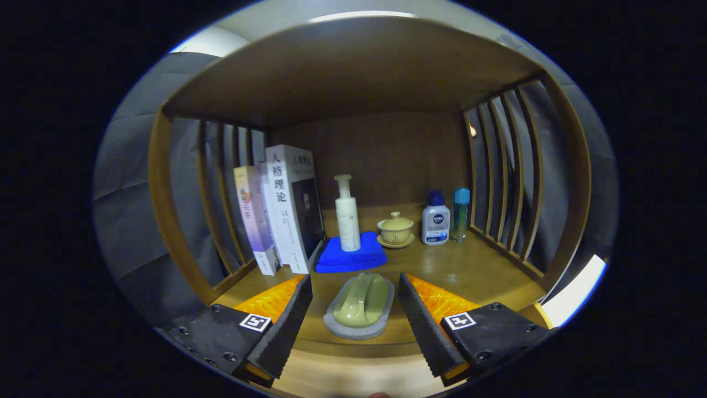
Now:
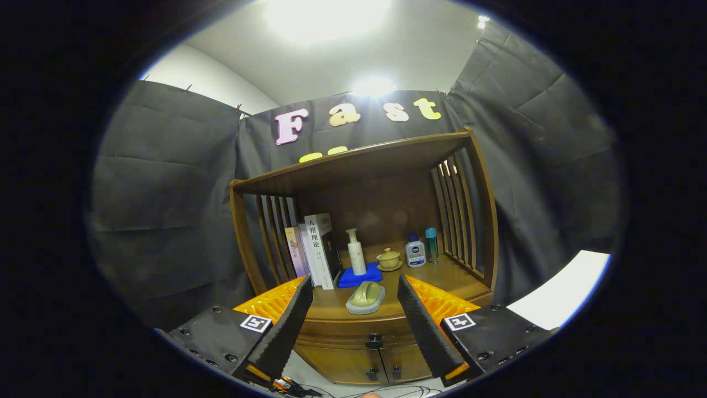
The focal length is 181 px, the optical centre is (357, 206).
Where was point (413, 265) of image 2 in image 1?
[430, 241]
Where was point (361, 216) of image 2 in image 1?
[361, 162]
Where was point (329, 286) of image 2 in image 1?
[301, 269]
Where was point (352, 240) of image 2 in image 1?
[343, 193]
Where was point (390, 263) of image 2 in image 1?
[398, 236]
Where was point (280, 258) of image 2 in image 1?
[227, 219]
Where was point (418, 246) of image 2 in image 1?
[442, 214]
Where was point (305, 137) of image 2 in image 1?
hidden
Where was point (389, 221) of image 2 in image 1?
[400, 173]
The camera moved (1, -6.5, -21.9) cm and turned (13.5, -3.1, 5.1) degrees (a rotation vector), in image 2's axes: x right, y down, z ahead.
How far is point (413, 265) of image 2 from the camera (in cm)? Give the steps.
In image 1: (430, 241)
Lens distortion: too large to triangulate
Depth: about 55.0 cm
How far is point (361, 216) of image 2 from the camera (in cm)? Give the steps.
In image 1: (361, 162)
Lens distortion: too large to triangulate
Depth: about 66.6 cm
